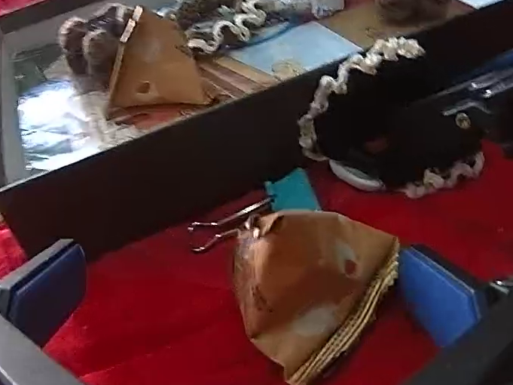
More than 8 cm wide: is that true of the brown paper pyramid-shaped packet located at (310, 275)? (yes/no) No
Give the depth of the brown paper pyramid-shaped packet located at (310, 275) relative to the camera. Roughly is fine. About 0.13 m
